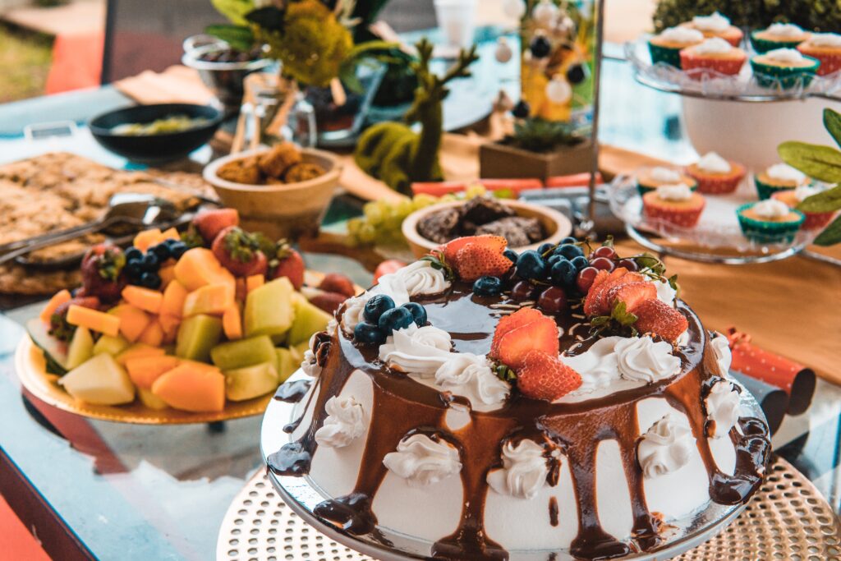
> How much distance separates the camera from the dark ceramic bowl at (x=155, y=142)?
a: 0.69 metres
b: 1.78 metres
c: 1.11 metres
b
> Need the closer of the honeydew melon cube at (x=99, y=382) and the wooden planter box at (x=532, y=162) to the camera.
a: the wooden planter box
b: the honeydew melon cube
b
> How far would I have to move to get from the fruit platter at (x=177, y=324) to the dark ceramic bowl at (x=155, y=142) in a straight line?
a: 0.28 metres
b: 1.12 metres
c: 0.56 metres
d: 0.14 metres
c
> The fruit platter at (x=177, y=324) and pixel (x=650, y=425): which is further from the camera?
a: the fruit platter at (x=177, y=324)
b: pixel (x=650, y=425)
a
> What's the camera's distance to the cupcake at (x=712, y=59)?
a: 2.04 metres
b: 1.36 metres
b
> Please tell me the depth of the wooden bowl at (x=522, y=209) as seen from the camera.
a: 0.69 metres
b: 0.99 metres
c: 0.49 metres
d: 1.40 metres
d
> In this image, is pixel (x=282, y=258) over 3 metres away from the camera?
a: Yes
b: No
b
